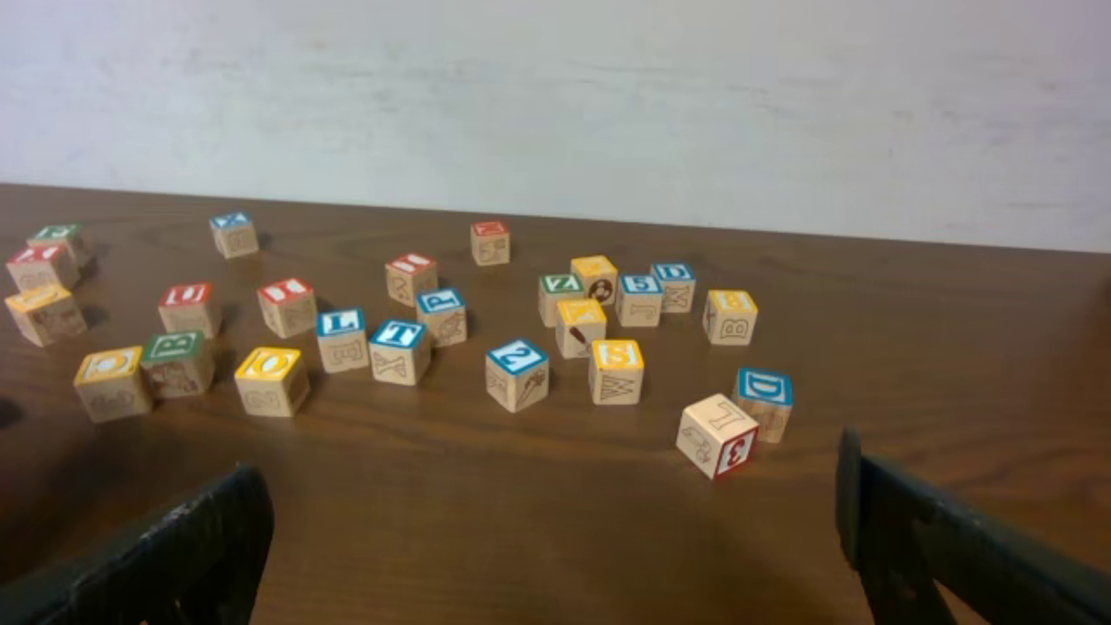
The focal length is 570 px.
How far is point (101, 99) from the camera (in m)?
0.584
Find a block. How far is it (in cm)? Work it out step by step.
Pixel: (716, 440)
Edges: (689, 407), (744, 462)
Size in pixels = √((744 − 689)² + (462 − 407)²) = 78 px
Real size ≈ 4.4 cm
Depth = focal length × real size / size in pixels = 570 × 4.4 / 78 = 32.2 cm
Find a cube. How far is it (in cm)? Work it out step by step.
Pixel: (271, 375)
Edges: (272, 348), (272, 415)
Size in pixels = 415 − 348 = 67 px
Real size ≈ 4.1 cm
Depth = focal length × real size / size in pixels = 570 × 4.1 / 67 = 34.9 cm
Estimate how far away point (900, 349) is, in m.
0.415
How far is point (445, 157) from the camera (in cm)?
58.8
